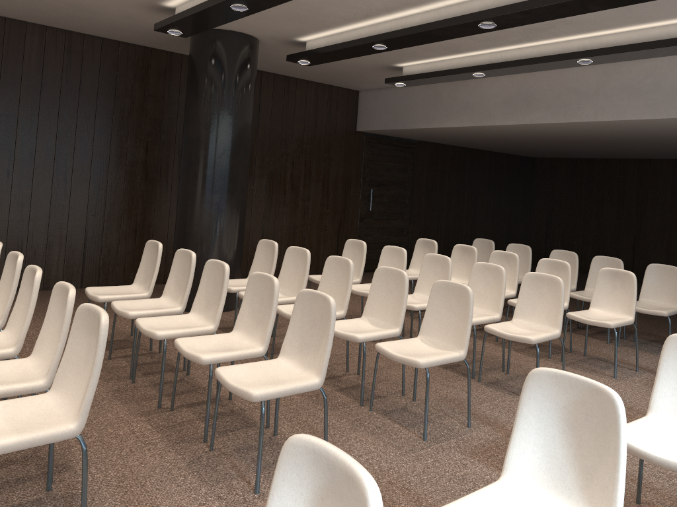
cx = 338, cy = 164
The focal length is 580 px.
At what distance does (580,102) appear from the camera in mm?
6861

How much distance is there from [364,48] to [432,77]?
1551 millimetres

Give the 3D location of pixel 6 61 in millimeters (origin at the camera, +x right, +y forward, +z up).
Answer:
(-3795, 6631, 1174)

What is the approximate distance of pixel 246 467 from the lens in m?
3.05

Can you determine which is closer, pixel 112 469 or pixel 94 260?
pixel 112 469

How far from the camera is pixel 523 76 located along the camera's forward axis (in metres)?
7.49

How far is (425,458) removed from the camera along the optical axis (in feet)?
10.8

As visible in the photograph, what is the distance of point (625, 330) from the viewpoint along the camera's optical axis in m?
6.55

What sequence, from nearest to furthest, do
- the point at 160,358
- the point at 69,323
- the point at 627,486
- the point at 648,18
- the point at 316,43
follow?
1. the point at 69,323
2. the point at 627,486
3. the point at 160,358
4. the point at 648,18
5. the point at 316,43

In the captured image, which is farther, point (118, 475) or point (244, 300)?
point (244, 300)

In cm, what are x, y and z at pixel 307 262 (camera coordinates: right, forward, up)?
(-28, 533, -90)

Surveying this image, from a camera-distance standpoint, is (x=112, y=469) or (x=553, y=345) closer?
(x=112, y=469)

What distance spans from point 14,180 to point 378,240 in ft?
19.4

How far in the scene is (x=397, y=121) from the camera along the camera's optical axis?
30.3 ft

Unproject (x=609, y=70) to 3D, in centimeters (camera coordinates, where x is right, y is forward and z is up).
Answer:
(309, 662, 107)

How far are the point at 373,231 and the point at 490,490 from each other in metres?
8.29

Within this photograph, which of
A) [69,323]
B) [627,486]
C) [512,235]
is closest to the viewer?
[69,323]

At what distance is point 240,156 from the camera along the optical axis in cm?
659

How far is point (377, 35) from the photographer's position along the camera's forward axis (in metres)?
5.60

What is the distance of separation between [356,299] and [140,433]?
4.62 m

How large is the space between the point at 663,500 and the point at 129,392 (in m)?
3.26

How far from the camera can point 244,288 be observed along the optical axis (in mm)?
5530

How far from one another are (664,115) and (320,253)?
17.8 ft
